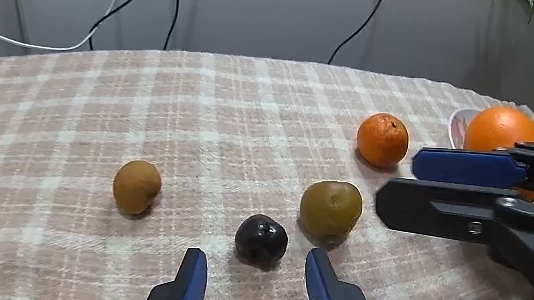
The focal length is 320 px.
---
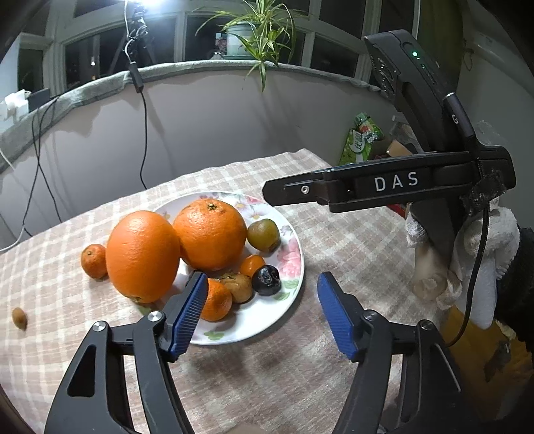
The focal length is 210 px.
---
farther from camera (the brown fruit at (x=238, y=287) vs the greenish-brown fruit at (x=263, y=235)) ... The greenish-brown fruit.
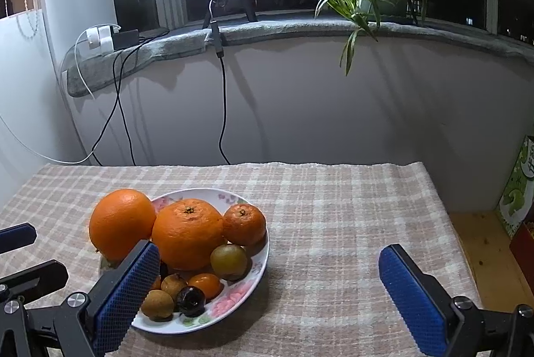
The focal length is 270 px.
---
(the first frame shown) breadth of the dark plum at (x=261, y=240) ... 2.6 centimetres.
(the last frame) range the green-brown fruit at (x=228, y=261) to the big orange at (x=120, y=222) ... 10.3 centimetres.
